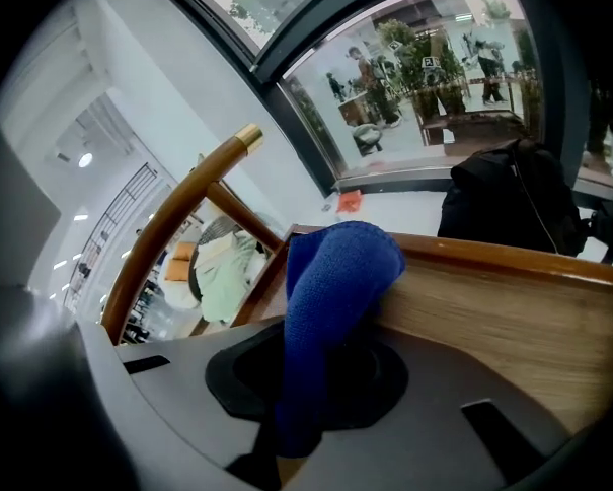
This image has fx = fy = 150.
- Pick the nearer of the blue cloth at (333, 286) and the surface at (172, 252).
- the blue cloth at (333, 286)
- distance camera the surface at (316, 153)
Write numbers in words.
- six hundred seventy-three millimetres
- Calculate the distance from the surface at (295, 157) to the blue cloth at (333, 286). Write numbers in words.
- six hundred ninety-three millimetres
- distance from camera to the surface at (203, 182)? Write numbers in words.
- one hundred twenty-five millimetres
